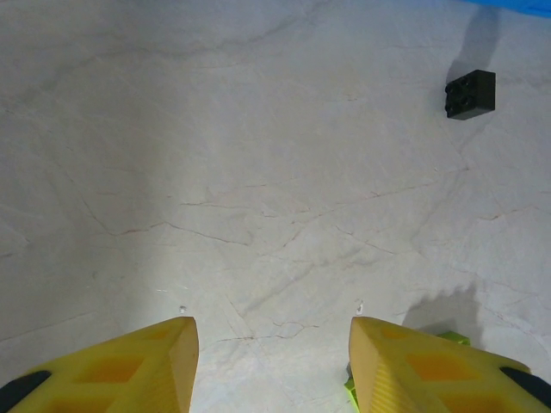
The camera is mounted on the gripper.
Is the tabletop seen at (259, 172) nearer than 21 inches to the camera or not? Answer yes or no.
yes
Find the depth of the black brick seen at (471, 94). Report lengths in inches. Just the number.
10.7
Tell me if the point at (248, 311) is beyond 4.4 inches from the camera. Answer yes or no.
yes
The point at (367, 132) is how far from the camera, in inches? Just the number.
10.8
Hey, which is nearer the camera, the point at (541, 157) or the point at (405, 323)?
point at (405, 323)
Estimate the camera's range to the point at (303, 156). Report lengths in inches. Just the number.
10.2
